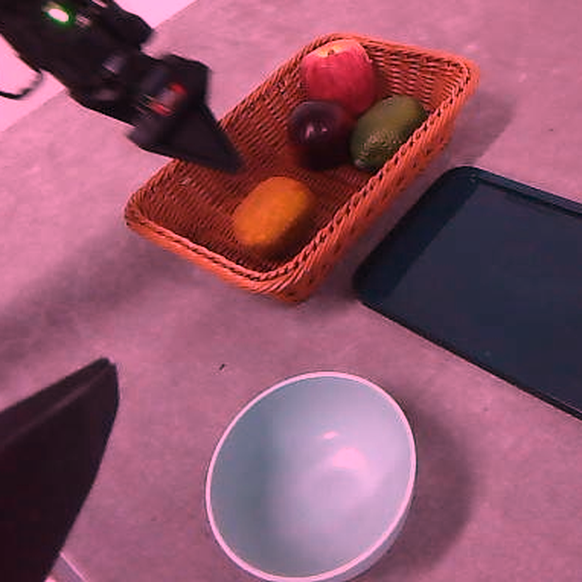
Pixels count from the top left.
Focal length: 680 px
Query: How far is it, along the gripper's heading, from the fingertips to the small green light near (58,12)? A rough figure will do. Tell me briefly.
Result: 31 centimetres more.
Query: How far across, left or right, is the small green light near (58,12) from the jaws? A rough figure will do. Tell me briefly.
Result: Close to 18 centimetres left.
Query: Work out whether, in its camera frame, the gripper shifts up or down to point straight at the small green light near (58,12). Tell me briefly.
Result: Should be up.
